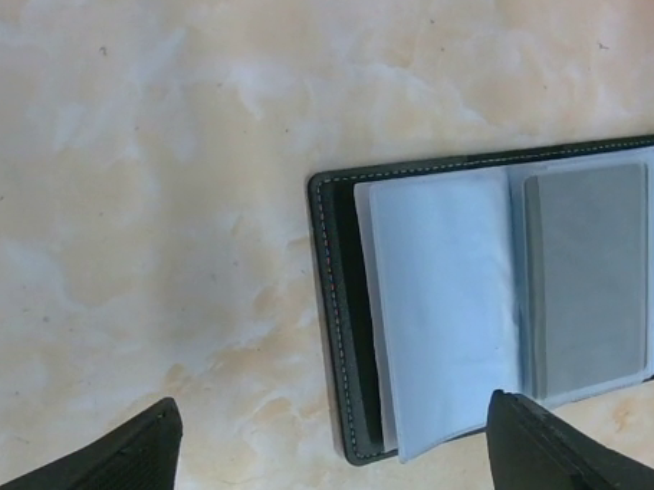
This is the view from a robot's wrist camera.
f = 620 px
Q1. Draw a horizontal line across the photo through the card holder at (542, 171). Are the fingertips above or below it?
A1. The fingertips appear below the card holder at (542, 171) in the photo.

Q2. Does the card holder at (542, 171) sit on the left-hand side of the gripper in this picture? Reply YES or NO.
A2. NO

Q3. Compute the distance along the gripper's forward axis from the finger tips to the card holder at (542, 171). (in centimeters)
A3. About 10.7 cm, forward only.

